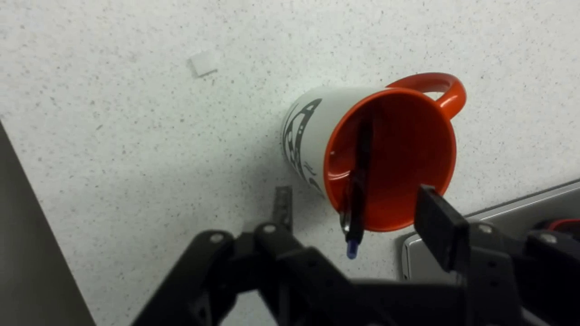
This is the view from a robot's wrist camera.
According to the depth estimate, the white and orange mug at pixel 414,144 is 21.7 centimeters from the camera.
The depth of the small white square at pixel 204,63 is 23.4 centimeters.
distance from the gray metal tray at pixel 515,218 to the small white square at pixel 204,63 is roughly 31.9 centimeters
